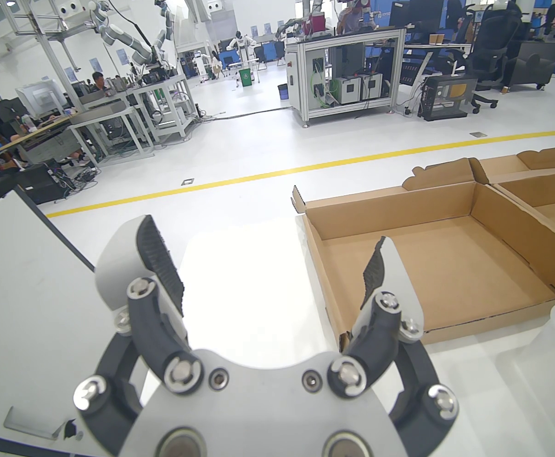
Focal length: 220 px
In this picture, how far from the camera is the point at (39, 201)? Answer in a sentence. The range from the camera to the point at (39, 201) is 2.37 m.
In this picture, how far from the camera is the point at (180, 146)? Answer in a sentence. The range from the camera to the point at (180, 146) is 3.11 m.
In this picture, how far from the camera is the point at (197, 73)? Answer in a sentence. The range from the camera to the point at (197, 73) is 5.76 m.
